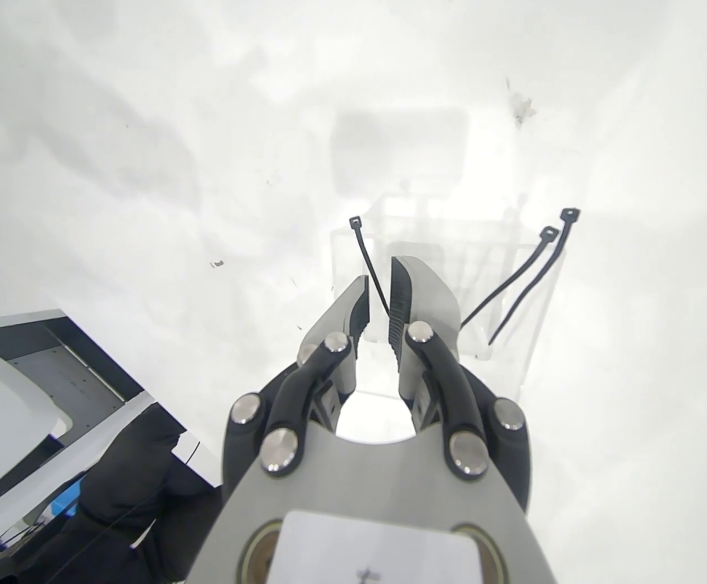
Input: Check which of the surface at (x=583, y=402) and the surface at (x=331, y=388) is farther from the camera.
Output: Probably the surface at (x=583, y=402).
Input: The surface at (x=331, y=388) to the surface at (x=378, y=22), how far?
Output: Just about 153mm.
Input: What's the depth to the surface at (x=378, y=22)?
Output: 102mm from the camera.
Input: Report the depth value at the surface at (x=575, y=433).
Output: It's about 163mm away.
